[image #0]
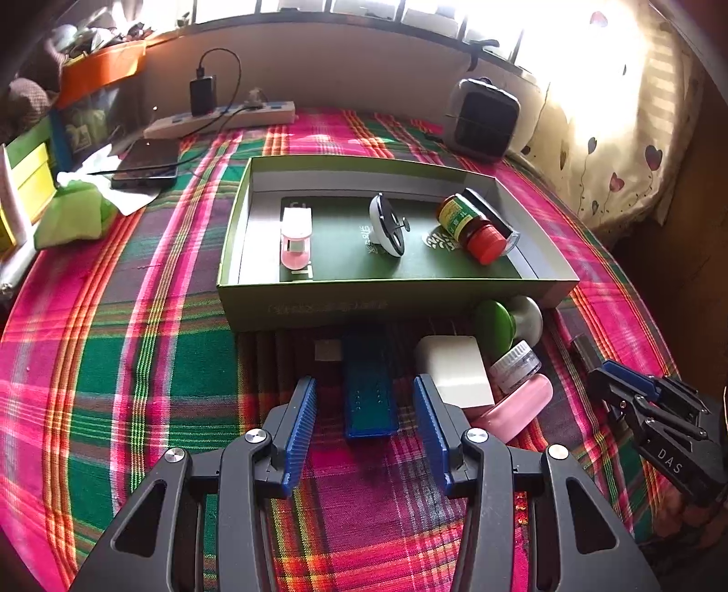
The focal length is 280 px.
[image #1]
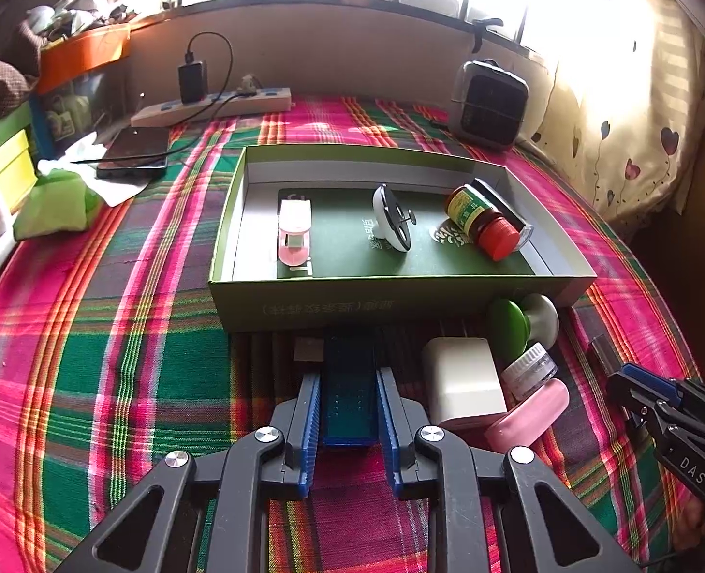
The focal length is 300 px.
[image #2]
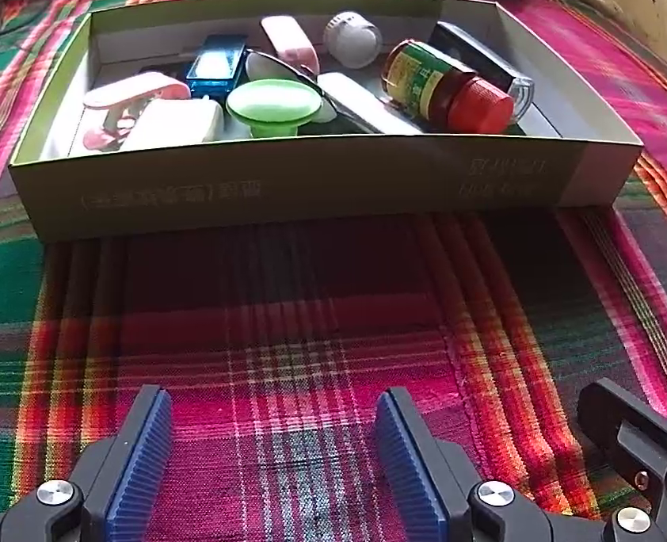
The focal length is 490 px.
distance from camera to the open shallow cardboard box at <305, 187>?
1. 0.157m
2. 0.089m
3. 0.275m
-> 1.
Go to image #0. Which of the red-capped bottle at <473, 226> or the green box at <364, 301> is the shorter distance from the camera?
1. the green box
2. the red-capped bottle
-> 1.
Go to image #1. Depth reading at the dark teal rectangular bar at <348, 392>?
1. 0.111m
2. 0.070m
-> 1.
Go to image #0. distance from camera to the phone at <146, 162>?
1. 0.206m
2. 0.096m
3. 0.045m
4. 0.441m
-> 1.
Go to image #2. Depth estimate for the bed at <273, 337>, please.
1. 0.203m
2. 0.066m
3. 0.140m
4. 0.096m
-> 3.
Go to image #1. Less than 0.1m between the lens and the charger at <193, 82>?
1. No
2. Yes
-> 1.
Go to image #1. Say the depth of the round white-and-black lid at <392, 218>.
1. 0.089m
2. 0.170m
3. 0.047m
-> 2.
